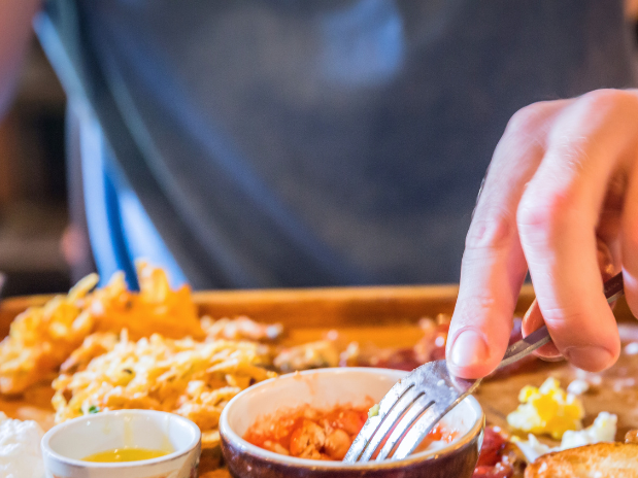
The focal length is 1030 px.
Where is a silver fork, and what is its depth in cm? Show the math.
Location: (434, 399)
Edges: (343, 458), (622, 279)
Size in pixels = √((622 - 343)² + (458 - 279)²) = 331 px
Real size ≈ 12.0 cm
Depth = focal length × real size / size in pixels = 1030 × 12.0 / 331 = 37.3 cm
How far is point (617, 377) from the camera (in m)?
0.506
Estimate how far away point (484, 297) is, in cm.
35.9
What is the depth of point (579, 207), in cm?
34.7
